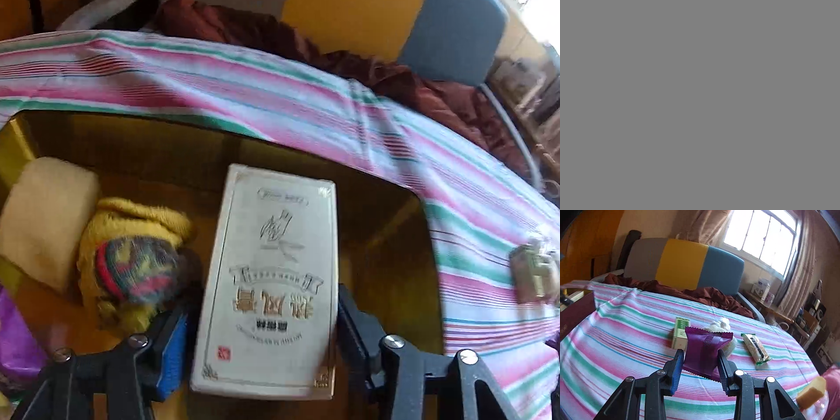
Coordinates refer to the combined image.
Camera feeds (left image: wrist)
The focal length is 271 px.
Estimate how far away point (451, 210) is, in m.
0.21
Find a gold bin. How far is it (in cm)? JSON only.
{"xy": [398, 191], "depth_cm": 13.8}
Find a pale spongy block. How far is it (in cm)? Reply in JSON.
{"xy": [43, 217], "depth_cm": 10.4}
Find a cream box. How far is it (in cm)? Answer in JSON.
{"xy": [271, 283], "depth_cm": 9.3}
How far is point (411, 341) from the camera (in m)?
0.11
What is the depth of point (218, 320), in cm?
8.4
